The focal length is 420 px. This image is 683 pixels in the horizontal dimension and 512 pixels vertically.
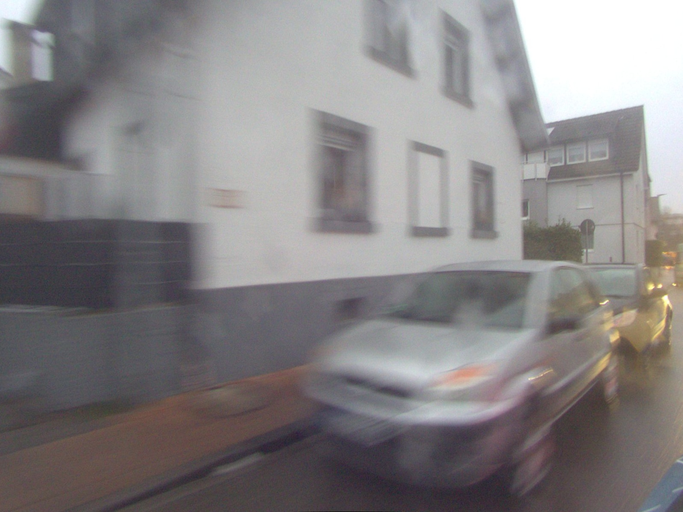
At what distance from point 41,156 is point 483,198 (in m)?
9.50

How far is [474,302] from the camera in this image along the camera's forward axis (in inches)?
180

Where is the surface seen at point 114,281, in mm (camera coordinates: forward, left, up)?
(4039, 2135, -228)

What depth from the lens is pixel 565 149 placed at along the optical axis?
86.9 feet

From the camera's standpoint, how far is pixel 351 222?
6.39 metres

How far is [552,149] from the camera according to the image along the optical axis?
1066 inches

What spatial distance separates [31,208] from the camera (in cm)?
840

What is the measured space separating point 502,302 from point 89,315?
4.75 meters

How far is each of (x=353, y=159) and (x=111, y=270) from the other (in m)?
4.02

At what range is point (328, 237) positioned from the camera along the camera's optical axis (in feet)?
20.0

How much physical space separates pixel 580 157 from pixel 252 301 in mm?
27252

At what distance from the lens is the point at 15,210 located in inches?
324

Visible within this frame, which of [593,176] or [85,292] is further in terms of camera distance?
[593,176]

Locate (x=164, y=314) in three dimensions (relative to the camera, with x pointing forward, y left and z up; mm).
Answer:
(4304, 1774, -564)

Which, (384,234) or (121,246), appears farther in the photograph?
(384,234)

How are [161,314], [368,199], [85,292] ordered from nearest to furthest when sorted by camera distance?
[85,292] < [161,314] < [368,199]

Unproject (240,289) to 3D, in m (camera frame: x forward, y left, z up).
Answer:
(4.97, 1.17, -0.38)

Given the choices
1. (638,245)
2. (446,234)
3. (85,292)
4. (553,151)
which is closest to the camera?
(85,292)

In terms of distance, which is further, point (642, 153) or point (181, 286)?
point (642, 153)

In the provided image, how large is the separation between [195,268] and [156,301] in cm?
52

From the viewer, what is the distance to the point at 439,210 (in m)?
8.30

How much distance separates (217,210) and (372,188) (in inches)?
109

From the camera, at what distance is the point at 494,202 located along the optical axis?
10028mm
